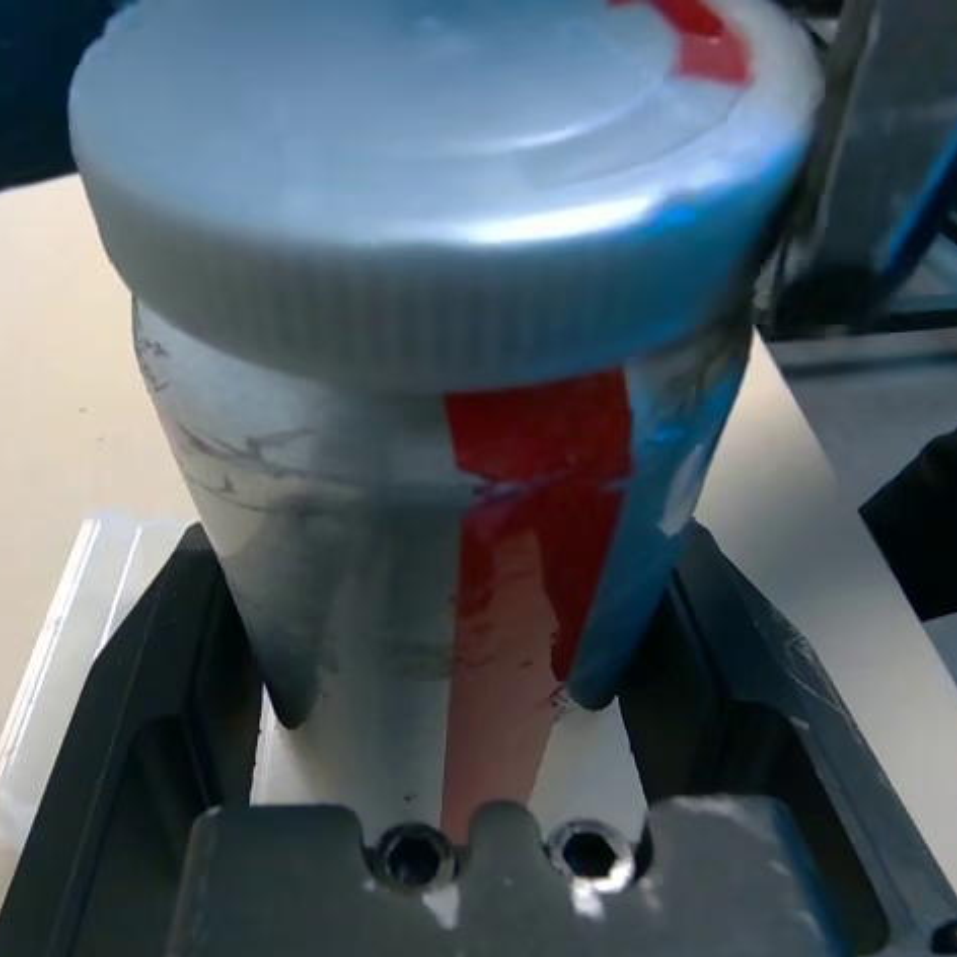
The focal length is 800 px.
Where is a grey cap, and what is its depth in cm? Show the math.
Pixel: (378, 193)
Opposite edges: (88, 195), (783, 195)
Size in pixels = 783 - 88 = 695 px
Physical size: about 5.1 cm
Depth = focal length * physical size / size in pixels = 800 * 5.1 / 695 = 5.9 cm
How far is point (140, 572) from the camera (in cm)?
26.7
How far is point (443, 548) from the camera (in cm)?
6.9
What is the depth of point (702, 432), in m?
0.071
